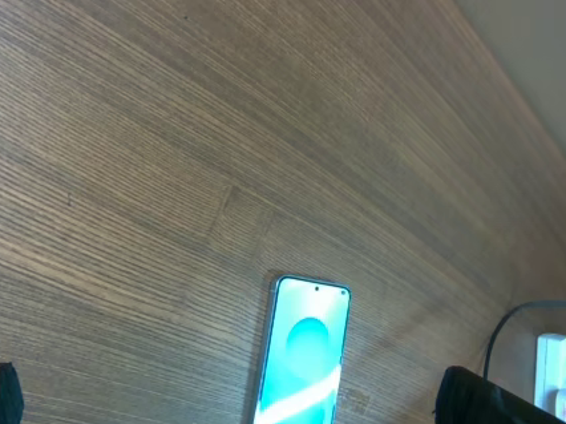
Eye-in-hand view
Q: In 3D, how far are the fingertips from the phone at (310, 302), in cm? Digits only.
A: 21.3
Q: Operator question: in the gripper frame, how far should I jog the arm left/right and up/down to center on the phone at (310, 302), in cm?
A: right by 5.2, down by 10.2
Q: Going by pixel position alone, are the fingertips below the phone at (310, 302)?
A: yes
